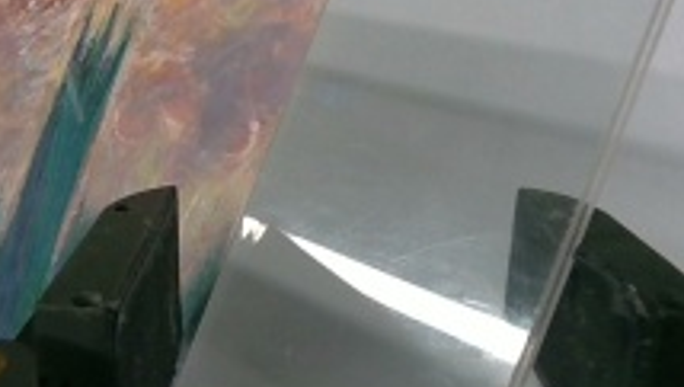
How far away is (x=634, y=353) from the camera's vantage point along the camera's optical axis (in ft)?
0.244

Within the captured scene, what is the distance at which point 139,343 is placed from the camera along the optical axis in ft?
0.253

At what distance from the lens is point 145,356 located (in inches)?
3.12

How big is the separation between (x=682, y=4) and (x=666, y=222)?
0.258ft

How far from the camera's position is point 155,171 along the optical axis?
0.133m

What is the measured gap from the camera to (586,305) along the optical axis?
8.4cm

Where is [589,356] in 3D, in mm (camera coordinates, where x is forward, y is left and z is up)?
(84, -29, -19)

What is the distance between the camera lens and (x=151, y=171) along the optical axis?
0.133 m

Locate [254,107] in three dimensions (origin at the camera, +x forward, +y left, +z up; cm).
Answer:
(11.8, 1.5, 1.5)

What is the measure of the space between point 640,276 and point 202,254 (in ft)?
0.218

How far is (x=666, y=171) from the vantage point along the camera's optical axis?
0.206 metres

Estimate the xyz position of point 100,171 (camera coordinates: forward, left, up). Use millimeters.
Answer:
(146, 52, 5)

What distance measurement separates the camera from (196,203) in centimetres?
12.1

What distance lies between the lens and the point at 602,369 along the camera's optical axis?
8.1cm
